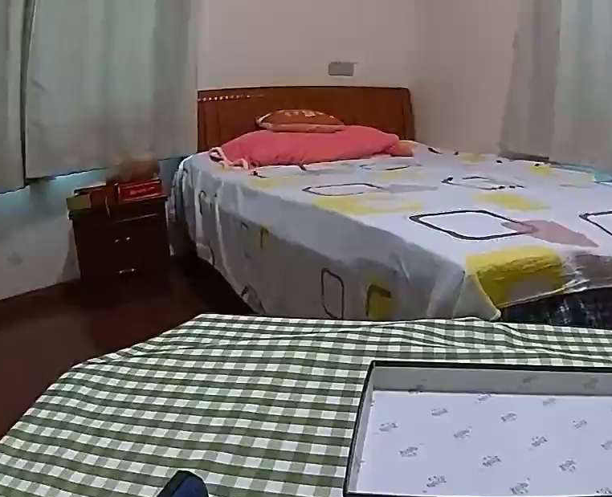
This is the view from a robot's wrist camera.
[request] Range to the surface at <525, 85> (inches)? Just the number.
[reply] 84.5
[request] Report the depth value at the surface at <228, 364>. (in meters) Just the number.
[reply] 0.608
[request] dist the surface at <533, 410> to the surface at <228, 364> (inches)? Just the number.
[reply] 14.5
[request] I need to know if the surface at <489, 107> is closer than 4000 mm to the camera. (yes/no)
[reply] yes
